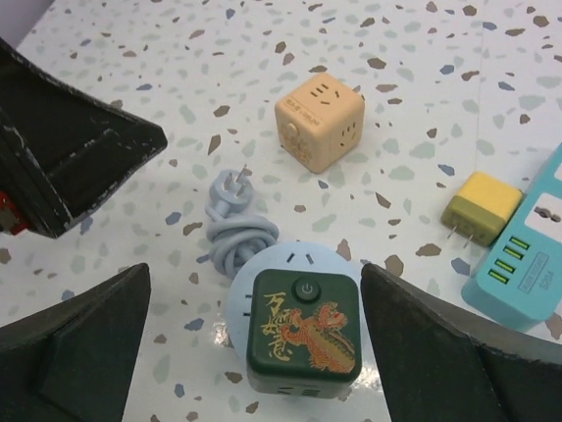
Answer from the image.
**From the camera's view, would pushing the teal power strip on its right side make it slide toward the tan-orange cube socket? Answer in JSON.**
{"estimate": "yes"}

**If the camera pans left, will the teal power strip drift toward the middle of the frame? Answer in JSON.**
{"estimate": "no"}

**Were the photo printed and hung upside down on a wall, which of the teal power strip or the tan-orange cube socket would be seen nearer the floor? Answer in JSON.**
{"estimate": "the tan-orange cube socket"}

**Scanning the photo from top to bottom, do you reach the teal power strip after the tan-orange cube socket? Answer in JSON.**
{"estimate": "yes"}

